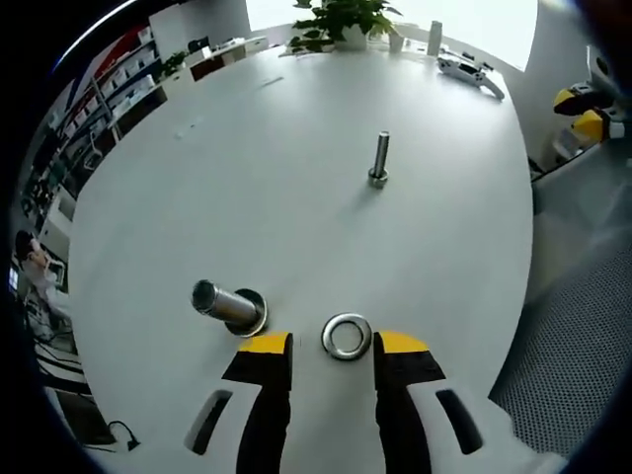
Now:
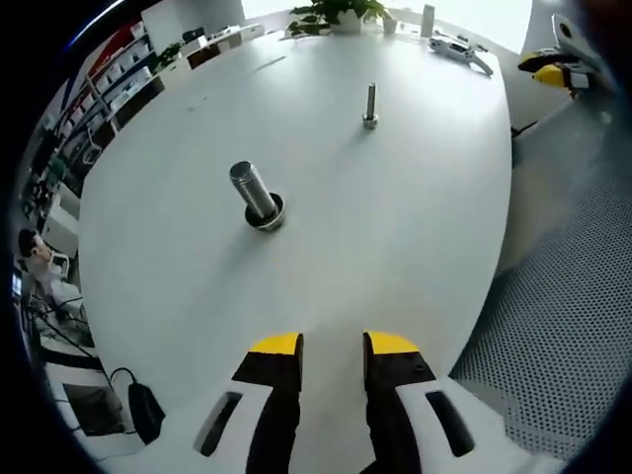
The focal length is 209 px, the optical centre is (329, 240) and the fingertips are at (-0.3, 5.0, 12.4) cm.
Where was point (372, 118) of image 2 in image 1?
[381, 175]
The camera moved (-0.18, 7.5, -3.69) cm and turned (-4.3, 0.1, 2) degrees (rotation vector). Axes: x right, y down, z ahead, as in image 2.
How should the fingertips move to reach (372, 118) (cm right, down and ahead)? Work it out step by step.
Same point in image 1: (381, 175)
Lens distortion: too large to triangulate
Depth by eye ≈ 22.0 cm
Right of the camera ≈ 5.2 cm
Down from the camera ≈ -15.0 cm
From the fingertips = (right, down, depth) - fingertips = (5.2, -15.0, 22.0) - (-0.3, 5.0, 12.4) = (5.5, -20.0, 9.6) cm
If I closed now, would that point be between the fingertips? no
